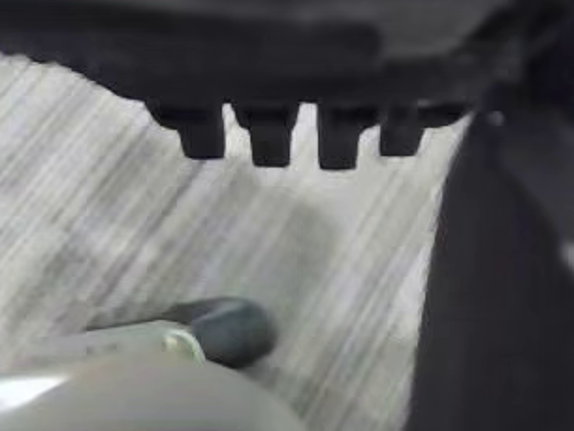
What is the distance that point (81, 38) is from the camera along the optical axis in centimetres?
6.2

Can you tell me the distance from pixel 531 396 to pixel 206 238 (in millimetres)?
555

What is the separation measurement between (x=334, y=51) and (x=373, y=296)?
1.921ft

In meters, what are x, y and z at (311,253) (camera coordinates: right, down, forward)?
(0.027, 0.042, 0.615)

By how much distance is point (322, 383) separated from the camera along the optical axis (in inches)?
23.82

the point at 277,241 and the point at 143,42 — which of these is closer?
the point at 143,42

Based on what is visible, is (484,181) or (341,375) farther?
(341,375)

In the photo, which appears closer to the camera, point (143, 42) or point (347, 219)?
point (143, 42)

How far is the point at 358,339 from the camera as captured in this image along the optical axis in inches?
24.37

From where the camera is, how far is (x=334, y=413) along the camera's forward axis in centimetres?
60.5

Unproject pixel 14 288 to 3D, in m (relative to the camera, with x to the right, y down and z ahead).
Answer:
(-0.265, 0.072, 0.549)

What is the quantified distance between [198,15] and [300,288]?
0.562 meters

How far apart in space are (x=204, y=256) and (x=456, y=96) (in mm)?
536

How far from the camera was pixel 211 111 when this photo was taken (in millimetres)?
110

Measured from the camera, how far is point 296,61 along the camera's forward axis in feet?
0.202

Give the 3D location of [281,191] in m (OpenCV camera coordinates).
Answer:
(-0.006, -0.027, 0.613)

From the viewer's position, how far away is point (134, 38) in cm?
6.1

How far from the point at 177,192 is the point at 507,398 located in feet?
1.831

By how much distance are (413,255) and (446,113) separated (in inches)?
21.95

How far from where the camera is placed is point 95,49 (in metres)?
0.064

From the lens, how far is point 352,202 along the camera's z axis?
632 millimetres
